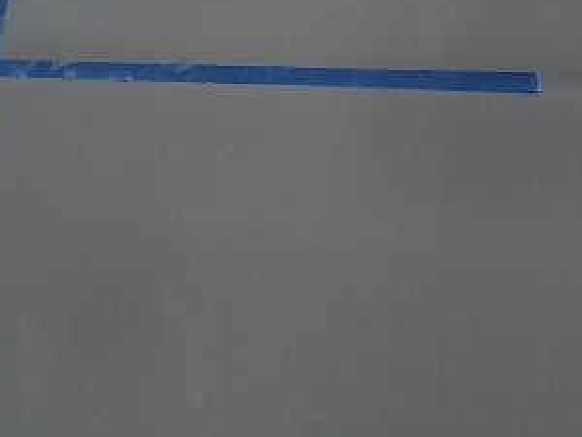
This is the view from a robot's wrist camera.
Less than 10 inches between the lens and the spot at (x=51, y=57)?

nope

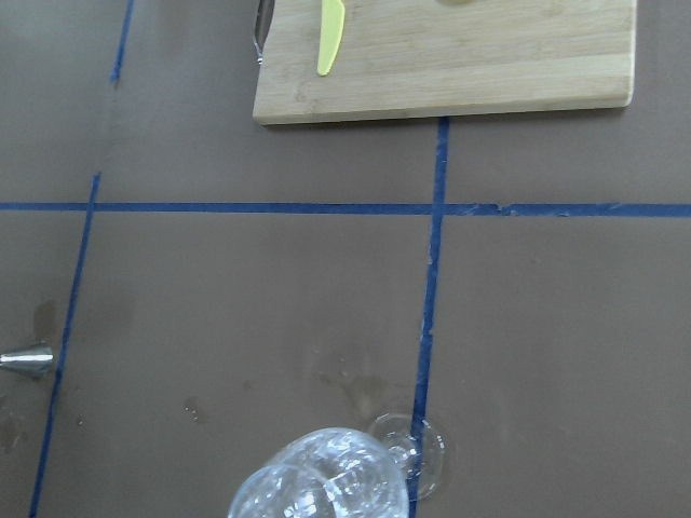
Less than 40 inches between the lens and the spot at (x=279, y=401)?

yep

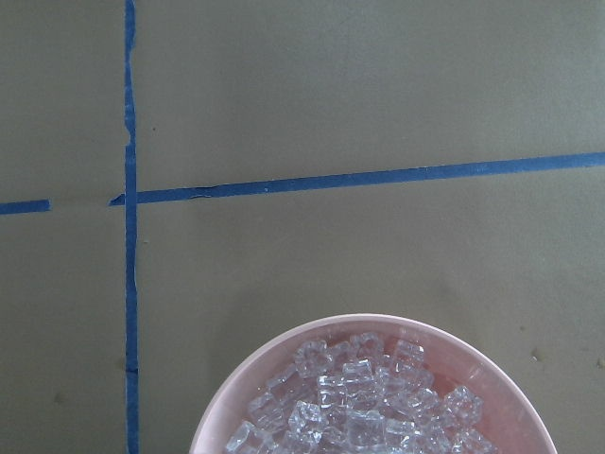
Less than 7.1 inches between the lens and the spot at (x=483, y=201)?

nope

